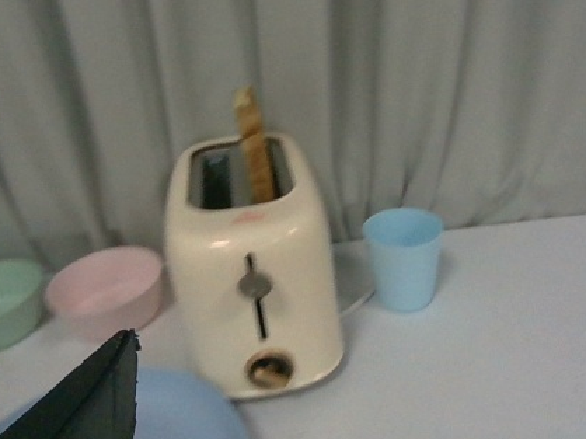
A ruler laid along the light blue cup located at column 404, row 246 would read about 10 centimeters.
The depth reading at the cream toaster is 39 centimeters.
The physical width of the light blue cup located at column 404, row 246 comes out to 6 centimeters.
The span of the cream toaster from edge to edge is 12 centimeters.
